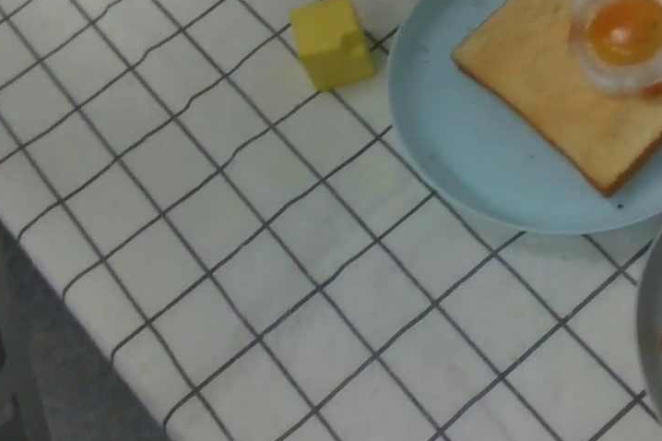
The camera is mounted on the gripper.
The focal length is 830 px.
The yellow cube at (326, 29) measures 0.04 meters across.
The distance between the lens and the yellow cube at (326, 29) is 0.45 meters.
